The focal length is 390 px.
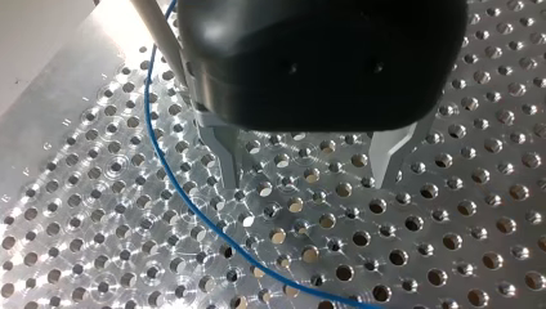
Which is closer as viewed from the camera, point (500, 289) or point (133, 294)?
point (500, 289)

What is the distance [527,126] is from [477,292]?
97 millimetres

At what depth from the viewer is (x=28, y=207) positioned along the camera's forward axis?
0.795 ft

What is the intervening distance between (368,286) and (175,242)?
10.7cm

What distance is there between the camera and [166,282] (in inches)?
8.38

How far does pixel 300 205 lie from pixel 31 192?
16.9 centimetres

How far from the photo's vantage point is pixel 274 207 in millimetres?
221

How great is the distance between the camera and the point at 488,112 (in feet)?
0.736

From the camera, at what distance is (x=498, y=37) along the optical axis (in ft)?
0.791

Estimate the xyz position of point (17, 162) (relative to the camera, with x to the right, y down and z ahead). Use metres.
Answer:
(-0.170, -0.003, 0.256)

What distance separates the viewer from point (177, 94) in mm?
259

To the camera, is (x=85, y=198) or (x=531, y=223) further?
(x=85, y=198)

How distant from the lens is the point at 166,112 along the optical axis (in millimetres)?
255

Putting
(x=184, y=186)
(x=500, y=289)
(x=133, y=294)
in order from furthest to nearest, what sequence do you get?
(x=184, y=186), (x=133, y=294), (x=500, y=289)

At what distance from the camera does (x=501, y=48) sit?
0.238 metres

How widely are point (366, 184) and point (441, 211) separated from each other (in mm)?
41

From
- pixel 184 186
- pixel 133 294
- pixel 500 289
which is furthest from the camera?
pixel 184 186

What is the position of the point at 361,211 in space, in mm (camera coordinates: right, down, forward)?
(46, 25, 213)

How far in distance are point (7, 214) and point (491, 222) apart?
0.280 metres

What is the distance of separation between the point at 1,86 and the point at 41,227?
122 millimetres

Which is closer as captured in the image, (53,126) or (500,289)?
(500,289)

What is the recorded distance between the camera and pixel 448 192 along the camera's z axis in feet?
0.690

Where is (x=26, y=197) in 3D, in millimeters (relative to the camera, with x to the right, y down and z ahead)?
(-157, 19, 245)
